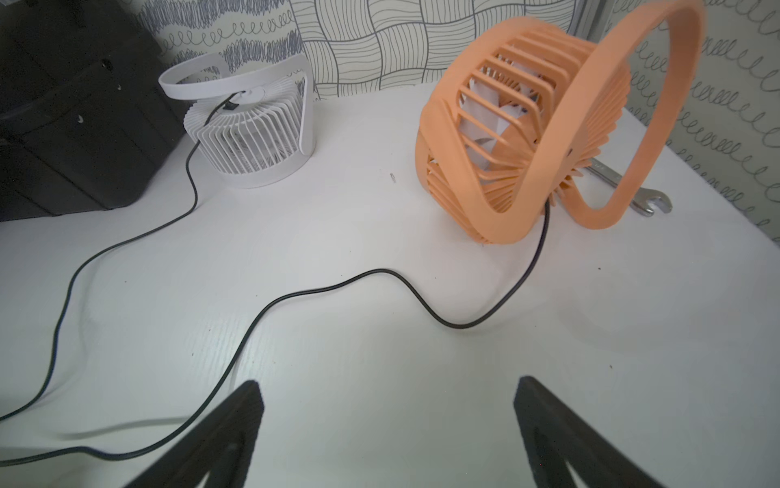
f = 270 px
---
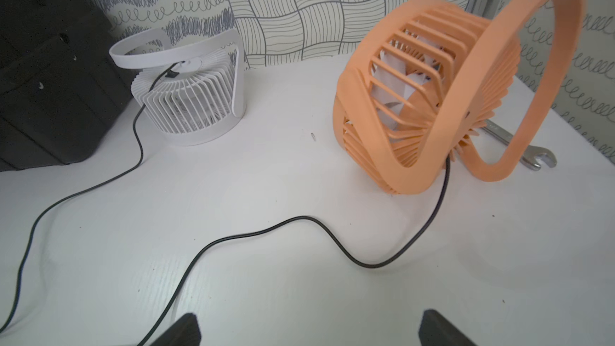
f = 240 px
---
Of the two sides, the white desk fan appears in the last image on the left.
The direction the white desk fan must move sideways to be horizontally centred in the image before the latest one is right.
